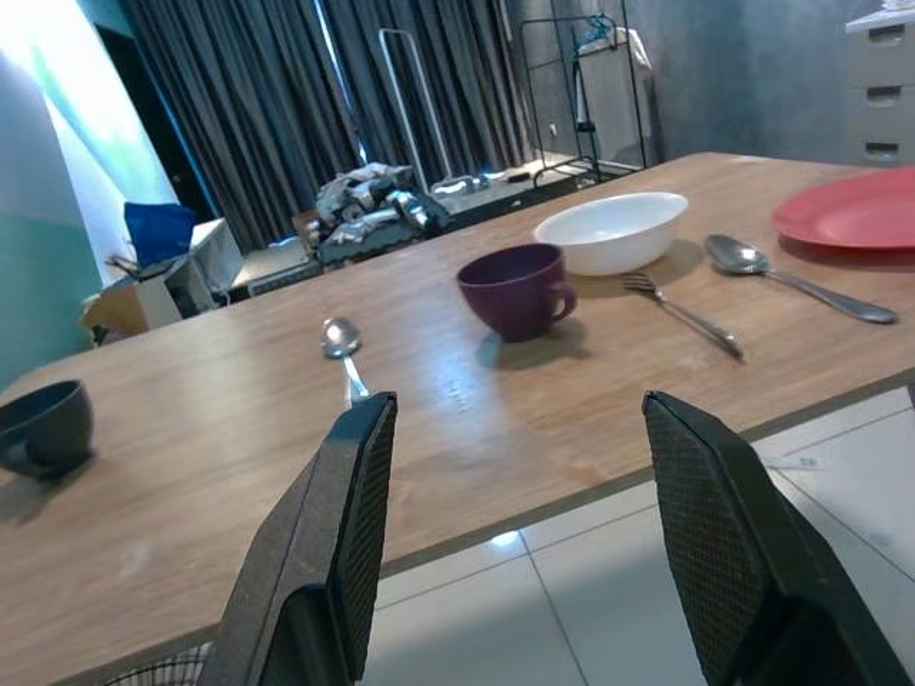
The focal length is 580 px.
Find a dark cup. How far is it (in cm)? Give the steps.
Pixel: (512, 286)
Endpoints: (473, 308), (562, 278)
Apparent size = √((562 - 473)² + (308 - 278)²) = 94 px
Real size ≈ 7.6 cm
Depth = focal length · real size / apparent size = 580 · 7.6 / 94 = 46.9 cm
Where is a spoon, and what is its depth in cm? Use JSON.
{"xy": [738, 257], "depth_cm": 49.5}
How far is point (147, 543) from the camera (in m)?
0.37
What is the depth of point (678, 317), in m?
0.44
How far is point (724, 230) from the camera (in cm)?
56.7
